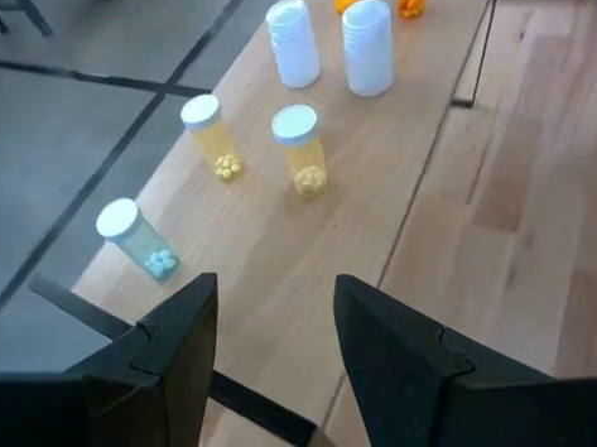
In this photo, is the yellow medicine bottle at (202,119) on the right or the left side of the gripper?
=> Left.
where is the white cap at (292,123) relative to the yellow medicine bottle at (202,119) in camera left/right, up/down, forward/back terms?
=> 5.4 cm to the right; 0.9 cm down; 2.9 cm back.
